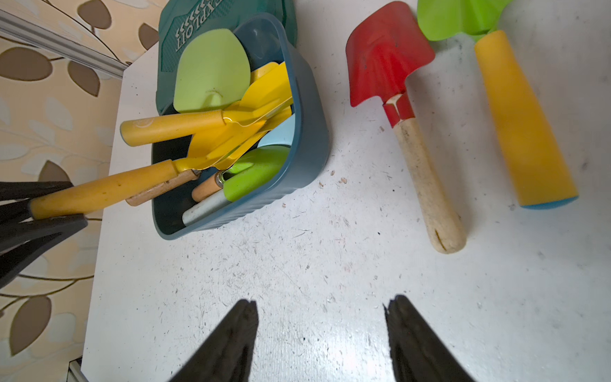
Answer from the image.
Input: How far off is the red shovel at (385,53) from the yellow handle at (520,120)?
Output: 10.0 centimetres
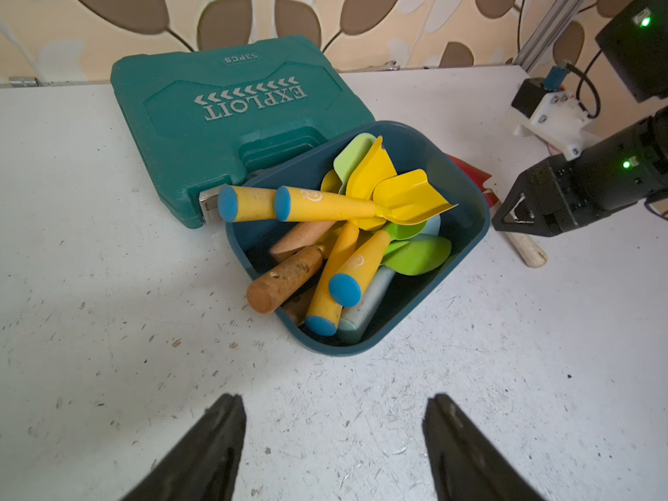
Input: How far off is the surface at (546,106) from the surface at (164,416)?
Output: 43.2 centimetres
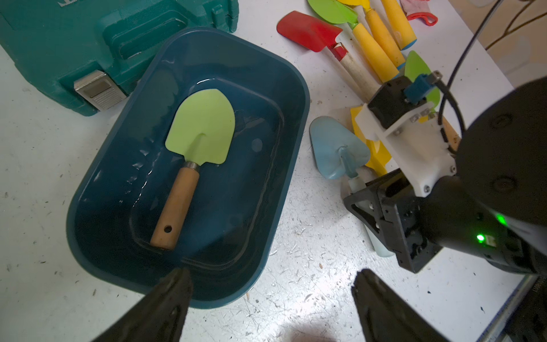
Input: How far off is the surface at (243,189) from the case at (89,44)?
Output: 21.1 centimetres
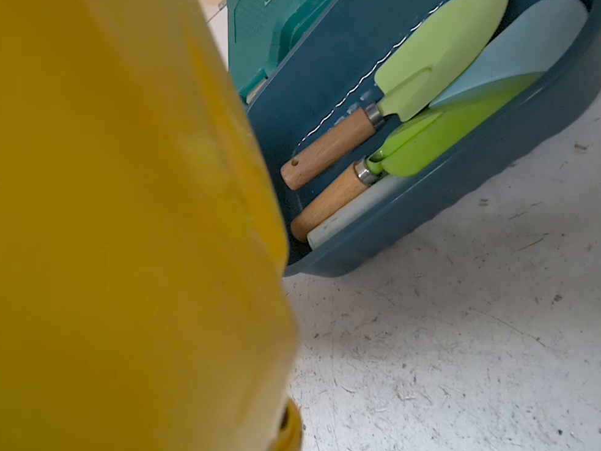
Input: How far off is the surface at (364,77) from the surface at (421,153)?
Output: 10.7 centimetres
